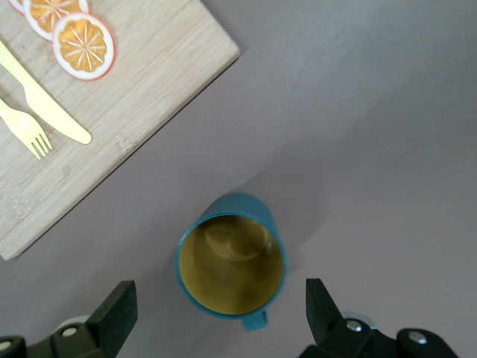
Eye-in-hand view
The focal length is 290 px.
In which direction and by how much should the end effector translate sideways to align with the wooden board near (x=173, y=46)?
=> left by 2.0 in
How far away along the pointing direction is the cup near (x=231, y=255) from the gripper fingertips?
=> about 5.3 in
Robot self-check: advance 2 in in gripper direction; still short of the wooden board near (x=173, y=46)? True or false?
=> true
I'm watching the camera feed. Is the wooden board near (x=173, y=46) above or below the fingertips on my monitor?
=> above
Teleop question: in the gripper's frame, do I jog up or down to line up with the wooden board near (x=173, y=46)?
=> up
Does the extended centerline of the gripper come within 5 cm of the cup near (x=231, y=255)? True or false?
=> true
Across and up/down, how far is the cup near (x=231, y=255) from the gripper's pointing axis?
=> right by 0.1 in, then down by 1.3 in
